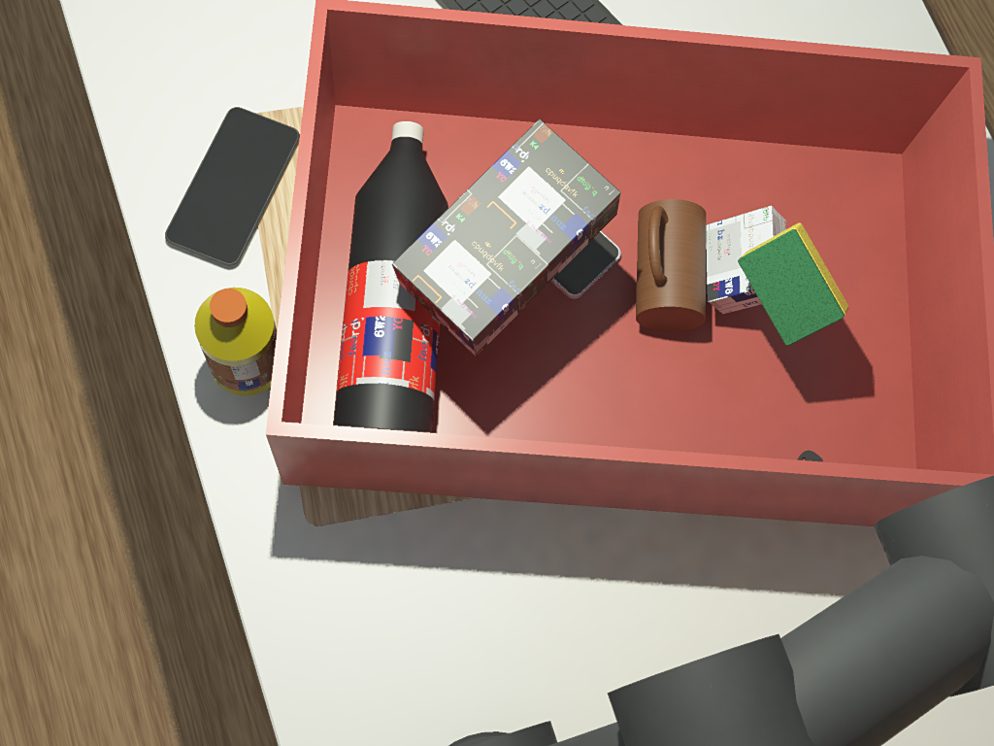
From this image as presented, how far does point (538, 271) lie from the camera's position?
110.0cm

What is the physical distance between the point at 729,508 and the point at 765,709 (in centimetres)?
46.1

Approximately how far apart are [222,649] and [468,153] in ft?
3.503

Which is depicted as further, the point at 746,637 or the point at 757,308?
the point at 757,308

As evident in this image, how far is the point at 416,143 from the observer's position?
124.6 cm

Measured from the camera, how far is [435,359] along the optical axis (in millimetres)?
1180

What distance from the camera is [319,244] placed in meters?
1.259

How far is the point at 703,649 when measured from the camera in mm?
1176

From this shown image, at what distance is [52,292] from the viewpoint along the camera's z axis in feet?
7.273

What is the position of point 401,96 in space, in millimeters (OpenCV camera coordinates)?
(-94, -271, 1292)

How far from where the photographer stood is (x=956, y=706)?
1177 mm

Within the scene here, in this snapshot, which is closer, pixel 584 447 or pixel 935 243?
pixel 584 447

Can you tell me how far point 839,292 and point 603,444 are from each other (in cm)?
25.3

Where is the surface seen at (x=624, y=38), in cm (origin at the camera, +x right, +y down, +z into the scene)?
(11.4, -29.8, 117.3)

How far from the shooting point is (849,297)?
129.1 cm

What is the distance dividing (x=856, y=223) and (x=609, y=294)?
0.266m

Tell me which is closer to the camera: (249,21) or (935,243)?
(935,243)
